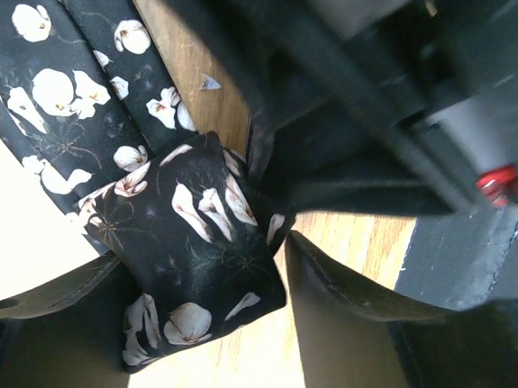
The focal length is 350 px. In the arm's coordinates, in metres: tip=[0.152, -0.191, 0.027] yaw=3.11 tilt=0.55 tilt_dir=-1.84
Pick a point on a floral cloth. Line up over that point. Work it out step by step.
Floral cloth: pixel (52, 56)
Where the gripper would land: (218, 237)
Gap right in the image: about -0.057 m
Gap up in the image: about 0.072 m
Image right, in the arm's axes = (cos(yaw), sin(yaw)) = (cos(3.11), sin(3.11)) = (-1.000, 0.032)
Image up, in the arm's axes = (-sin(yaw), cos(yaw)) = (-0.032, -1.000)
Move = gap right * image right + gap up * image up = -0.057 * (-1.000, 0.032) + 0.072 * (-0.032, -1.000) = (0.055, -0.074) m
New position = tip + move = (0.152, -0.191) + (0.055, -0.074) = (0.207, -0.265) m
Length of the move = sqrt(0.055^2 + (-0.074)^2) = 0.092 m
Lined up before moving (within 0.02 m)? 0.092 >= 0.02, so no
